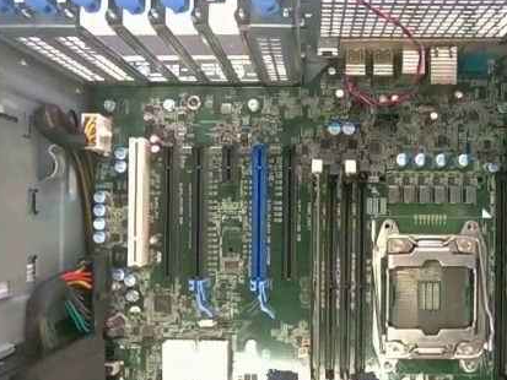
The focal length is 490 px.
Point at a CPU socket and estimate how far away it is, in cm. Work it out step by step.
Position in the image: (432, 315)
Endpoints: (433, 234), (433, 358)
Size in pixels = 358 - 234 = 124 px
Real size ≈ 8.3 cm
Depth = focal length · real size / size in pixels = 490 · 8.3 / 124 = 32.8 cm
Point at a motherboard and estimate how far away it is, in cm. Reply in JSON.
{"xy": [313, 232], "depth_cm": 33.0}
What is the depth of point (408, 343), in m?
0.325
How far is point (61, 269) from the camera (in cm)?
30.6
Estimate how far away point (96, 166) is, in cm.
33.4
